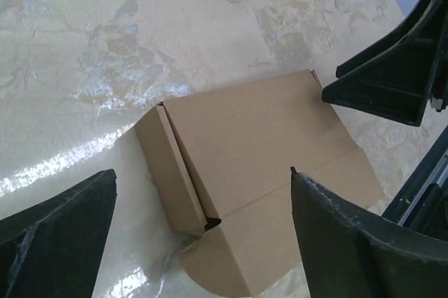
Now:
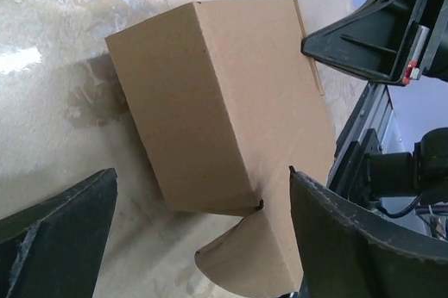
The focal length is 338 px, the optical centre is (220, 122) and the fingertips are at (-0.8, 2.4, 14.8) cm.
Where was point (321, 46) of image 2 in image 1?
[339, 95]
